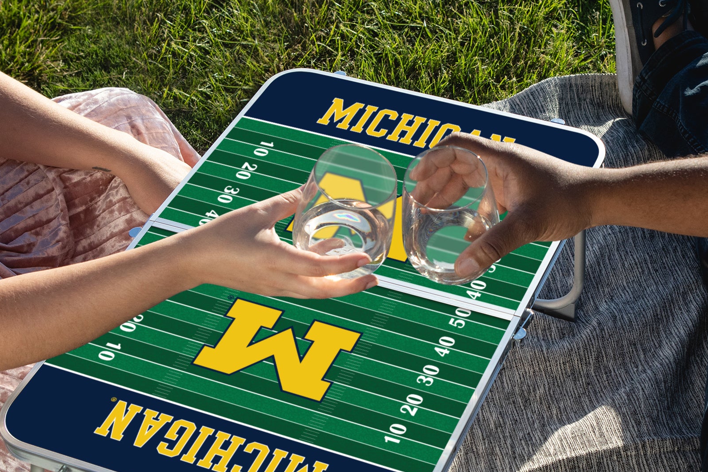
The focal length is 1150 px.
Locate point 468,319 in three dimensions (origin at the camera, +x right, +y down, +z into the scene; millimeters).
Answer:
(280, 205, 2817)

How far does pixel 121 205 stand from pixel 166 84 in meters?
1.42

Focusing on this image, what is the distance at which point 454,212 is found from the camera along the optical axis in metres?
2.71

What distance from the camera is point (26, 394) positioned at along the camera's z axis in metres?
2.79

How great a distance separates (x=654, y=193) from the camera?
2860mm

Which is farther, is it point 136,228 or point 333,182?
point 136,228

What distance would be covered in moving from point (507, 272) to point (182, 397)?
85cm

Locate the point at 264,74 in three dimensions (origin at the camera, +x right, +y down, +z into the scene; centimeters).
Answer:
(-35, -65, 476)

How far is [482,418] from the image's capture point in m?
3.37

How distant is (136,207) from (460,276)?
1247mm

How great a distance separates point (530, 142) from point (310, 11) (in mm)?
1970

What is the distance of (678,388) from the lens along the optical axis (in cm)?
332

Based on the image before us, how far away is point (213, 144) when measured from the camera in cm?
397

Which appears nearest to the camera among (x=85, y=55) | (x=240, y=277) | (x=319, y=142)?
(x=240, y=277)

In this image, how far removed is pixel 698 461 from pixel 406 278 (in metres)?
1.03

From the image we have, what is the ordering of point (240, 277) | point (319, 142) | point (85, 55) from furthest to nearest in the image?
point (85, 55)
point (319, 142)
point (240, 277)

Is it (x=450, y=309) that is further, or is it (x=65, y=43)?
(x=65, y=43)

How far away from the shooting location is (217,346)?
2841mm

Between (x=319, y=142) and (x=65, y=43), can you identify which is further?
(x=65, y=43)

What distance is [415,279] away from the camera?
291 centimetres

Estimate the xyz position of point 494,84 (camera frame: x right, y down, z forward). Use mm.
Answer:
(564, -610, 4619)

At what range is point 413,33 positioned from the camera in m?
4.87

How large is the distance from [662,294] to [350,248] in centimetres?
124
